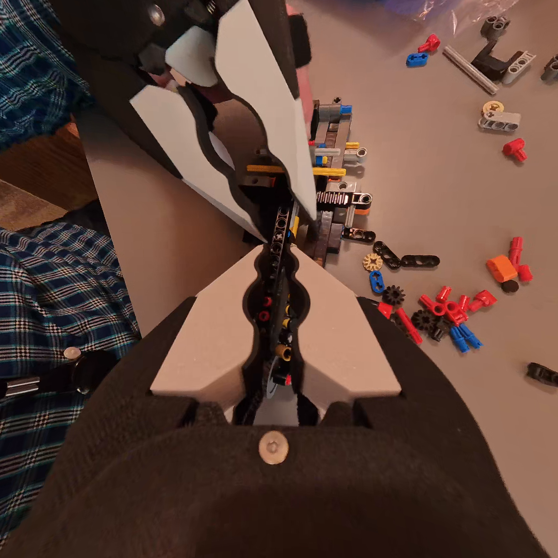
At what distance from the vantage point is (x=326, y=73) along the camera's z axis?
21.5cm

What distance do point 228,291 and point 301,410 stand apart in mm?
112

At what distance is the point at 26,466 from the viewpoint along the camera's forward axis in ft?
0.51

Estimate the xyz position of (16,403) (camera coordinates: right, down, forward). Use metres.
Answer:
(-0.160, 0.076, 0.154)

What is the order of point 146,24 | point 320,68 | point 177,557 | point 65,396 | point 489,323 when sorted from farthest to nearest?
point 320,68
point 65,396
point 489,323
point 146,24
point 177,557

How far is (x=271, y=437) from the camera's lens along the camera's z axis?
0.05m

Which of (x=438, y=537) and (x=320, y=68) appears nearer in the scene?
(x=438, y=537)

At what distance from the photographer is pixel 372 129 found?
0.20 m

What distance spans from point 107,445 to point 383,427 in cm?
5.9

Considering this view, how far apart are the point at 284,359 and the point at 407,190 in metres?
0.15

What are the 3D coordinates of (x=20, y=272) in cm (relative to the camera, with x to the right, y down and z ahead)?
(-19.0, -0.5, 18.4)

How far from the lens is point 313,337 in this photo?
79mm

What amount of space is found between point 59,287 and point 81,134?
16.3 centimetres

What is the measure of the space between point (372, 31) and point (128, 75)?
0.716ft

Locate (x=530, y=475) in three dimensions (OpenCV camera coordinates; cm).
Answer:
(13.7, 10.7, 14.0)

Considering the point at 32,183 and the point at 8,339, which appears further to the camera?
the point at 32,183

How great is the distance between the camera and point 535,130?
6.88 inches

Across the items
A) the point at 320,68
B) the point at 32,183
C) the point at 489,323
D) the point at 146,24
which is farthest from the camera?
the point at 32,183

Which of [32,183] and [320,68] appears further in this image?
[32,183]

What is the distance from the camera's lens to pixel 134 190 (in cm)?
22.8

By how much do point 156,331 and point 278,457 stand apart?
0.05 meters

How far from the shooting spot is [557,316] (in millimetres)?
152

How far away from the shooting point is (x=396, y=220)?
180 mm
